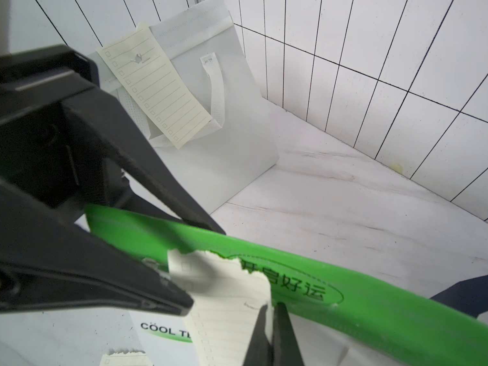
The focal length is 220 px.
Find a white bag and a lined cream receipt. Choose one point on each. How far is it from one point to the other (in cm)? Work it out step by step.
White bag: pixel (221, 160), depth ~ 36.9 cm
Lined cream receipt: pixel (135, 57), depth ~ 26.6 cm
Offset in the image plane ~ 13.3 cm
Depth offset = 36.9 - 26.6 = 10.3 cm
Distance = sqrt(offset in the image plane**2 + depth offset**2) = sqrt(13.3**2 + 10.3**2) = 16.8 cm
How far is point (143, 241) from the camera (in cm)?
10.5
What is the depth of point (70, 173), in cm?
10.4
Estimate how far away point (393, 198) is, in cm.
40.1
